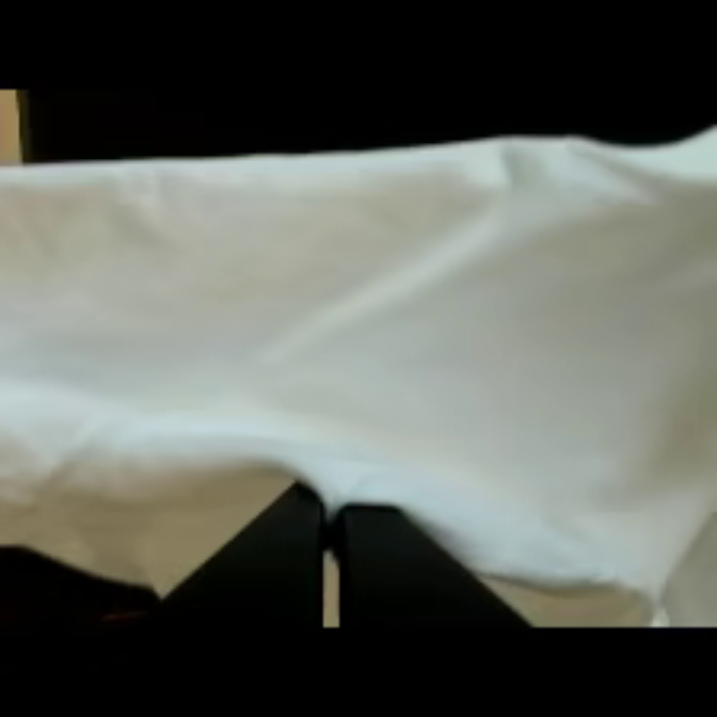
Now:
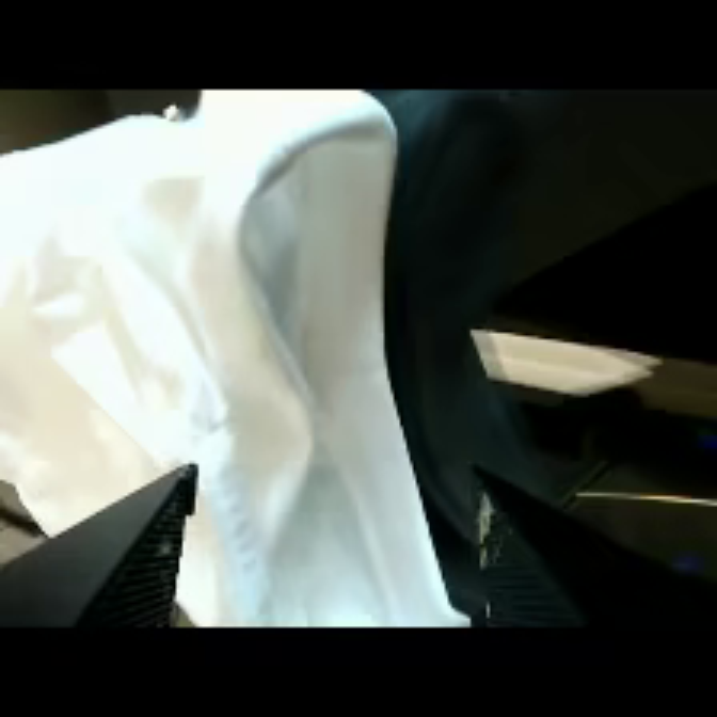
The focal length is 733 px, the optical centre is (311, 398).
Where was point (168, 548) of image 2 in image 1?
on the gripper
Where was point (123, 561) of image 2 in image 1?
on the gripper
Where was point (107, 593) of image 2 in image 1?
on the gripper
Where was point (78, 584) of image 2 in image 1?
on the gripper
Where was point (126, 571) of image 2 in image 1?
on the gripper
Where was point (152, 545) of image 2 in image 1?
on the gripper
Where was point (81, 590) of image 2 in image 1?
on the gripper
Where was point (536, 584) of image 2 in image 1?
on the gripper
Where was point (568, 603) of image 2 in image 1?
on the gripper
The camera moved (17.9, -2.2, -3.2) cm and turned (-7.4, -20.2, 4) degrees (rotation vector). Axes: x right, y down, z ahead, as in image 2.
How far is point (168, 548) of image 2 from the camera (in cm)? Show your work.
Match in image 1: it moves with the camera, so can't triangulate
Estimated depth ≈ 14.7 cm
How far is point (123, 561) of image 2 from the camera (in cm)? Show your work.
Match in image 1: it moves with the camera, so can't triangulate
Estimated depth ≈ 12.3 cm
